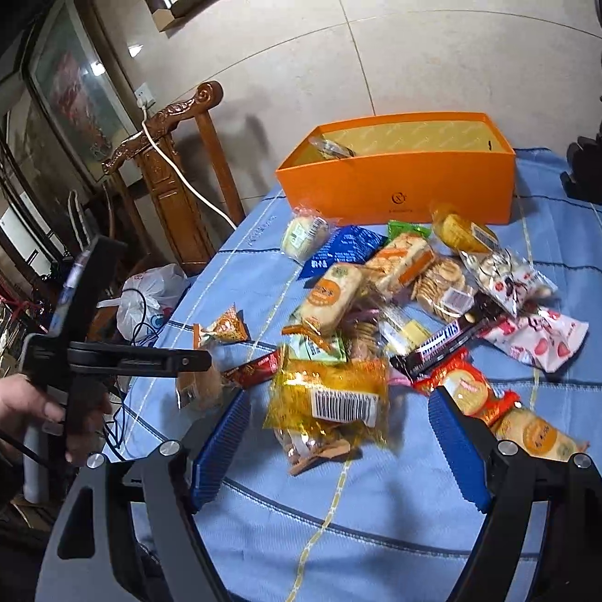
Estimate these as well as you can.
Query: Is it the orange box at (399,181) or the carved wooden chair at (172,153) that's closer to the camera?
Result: the orange box
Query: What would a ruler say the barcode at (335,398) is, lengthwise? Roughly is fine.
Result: 2 in
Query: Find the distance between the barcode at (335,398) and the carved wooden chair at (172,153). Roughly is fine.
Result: 28 in
